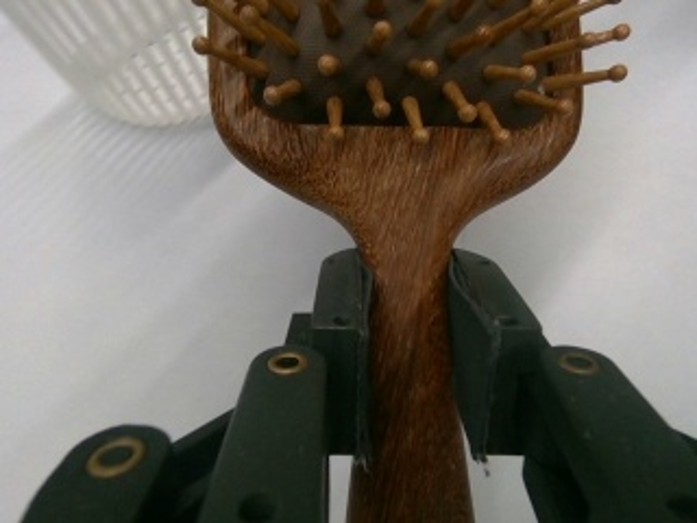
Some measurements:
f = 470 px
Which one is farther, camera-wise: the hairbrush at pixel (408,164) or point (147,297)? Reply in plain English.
Of the two, the hairbrush at pixel (408,164) and point (147,297), the farther is point (147,297).
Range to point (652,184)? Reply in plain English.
Point (652,184) has a depth from the camera of 178 mm.
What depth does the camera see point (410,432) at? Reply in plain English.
From where the picture was taken, point (410,432) is about 82 mm away.
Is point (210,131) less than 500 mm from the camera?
yes
